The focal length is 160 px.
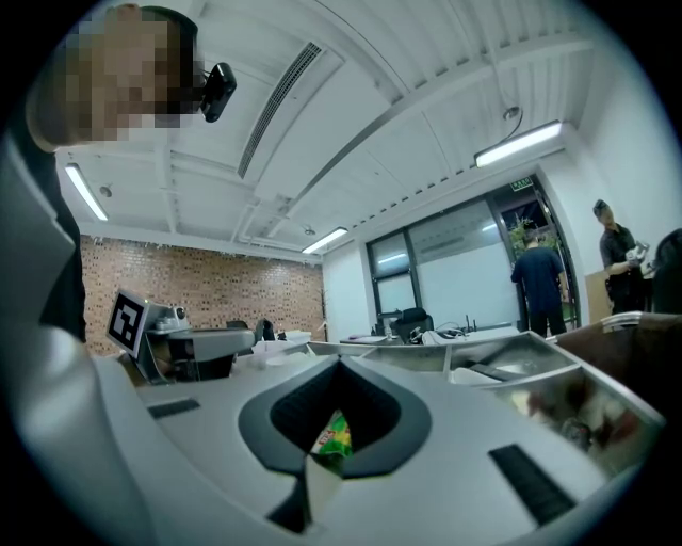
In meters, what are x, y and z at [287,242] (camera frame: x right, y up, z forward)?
(-1.186, 0.659, 3.522)

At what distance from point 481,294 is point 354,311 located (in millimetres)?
2466

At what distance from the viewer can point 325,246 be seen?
4.130 meters

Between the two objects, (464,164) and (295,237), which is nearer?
(464,164)

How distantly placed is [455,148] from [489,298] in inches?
87.58

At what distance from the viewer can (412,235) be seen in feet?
9.857

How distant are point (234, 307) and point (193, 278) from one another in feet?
3.278

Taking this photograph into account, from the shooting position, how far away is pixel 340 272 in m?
3.932

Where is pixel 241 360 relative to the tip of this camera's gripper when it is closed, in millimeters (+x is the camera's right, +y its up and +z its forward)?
(-322, -246, 345)

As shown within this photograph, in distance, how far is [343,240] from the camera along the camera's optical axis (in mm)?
3767

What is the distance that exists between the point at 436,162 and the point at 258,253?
367.6cm

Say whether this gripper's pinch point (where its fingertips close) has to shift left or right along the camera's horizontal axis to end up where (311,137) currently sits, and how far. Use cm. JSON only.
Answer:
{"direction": "left", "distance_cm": 23.5}

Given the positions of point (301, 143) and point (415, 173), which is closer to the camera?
point (301, 143)

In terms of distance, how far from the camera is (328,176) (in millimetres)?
1770

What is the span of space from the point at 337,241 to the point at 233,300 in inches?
104.77

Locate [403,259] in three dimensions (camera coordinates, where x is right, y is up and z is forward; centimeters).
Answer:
(126.9, 24.1, 308.6)

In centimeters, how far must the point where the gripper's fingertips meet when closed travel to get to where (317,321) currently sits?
423.2

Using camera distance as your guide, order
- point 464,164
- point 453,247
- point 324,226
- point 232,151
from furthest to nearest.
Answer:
1. point 324,226
2. point 453,247
3. point 464,164
4. point 232,151

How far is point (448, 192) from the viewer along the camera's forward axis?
221.2cm

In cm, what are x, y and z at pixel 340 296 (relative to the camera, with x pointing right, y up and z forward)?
(2.0, -61.3, 387.4)

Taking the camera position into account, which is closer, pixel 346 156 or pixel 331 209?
pixel 346 156

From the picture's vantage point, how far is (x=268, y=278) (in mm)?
3473

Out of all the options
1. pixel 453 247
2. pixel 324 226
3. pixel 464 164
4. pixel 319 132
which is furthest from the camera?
pixel 324 226

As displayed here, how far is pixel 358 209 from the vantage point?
114.83 inches

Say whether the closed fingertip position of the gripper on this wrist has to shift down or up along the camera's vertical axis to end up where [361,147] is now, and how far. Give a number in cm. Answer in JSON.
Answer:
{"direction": "up", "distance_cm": 135.0}

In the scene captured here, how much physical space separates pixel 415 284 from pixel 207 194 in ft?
12.395

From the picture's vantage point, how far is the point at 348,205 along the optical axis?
2752mm
